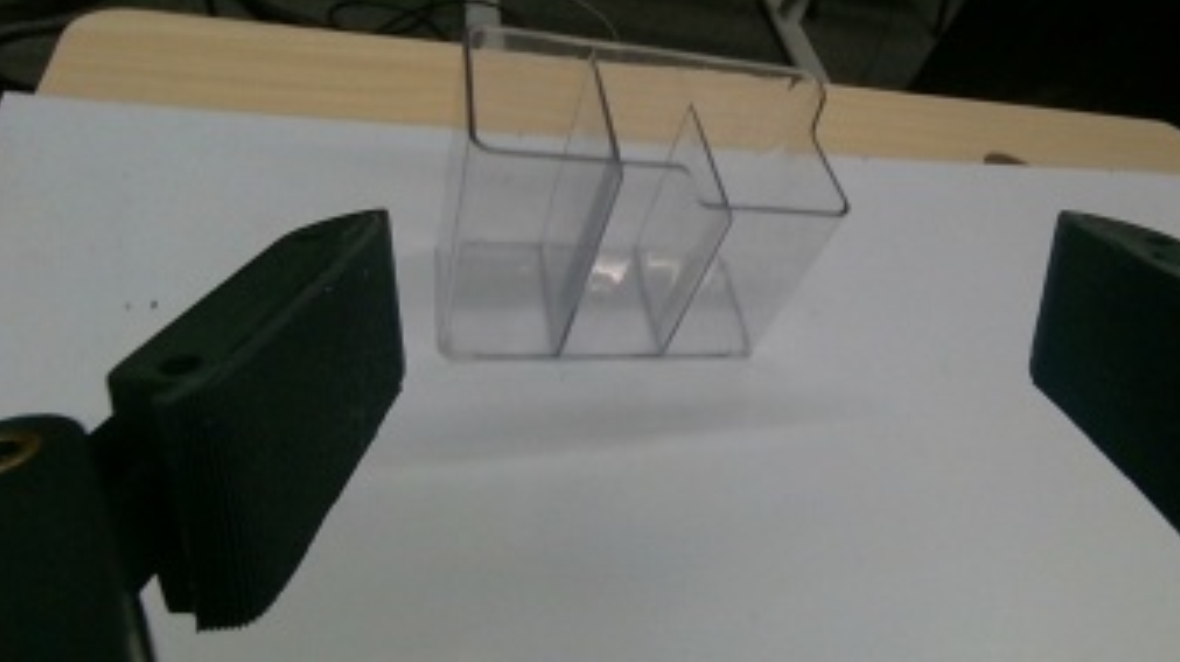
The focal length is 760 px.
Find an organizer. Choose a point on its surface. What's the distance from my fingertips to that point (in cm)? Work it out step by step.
Where the fingertips would meet: pixel (733, 292), depth ≈ 11.4 cm
Organizer: pixel (646, 211), depth ≈ 23.5 cm
Ahead = object depth - fingertip depth = 23.5 - 11.4 = 12.1 cm
Right of the fingertips ≈ -1.7 cm
Down from the fingertips ≈ -1.7 cm
Distance = √(ahead² + right² + down²) = √(12.1² + (-1.7)² + (-1.7)²) = 12.3 cm
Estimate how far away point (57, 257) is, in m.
0.254
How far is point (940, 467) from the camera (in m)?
0.307
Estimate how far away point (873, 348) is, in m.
0.340
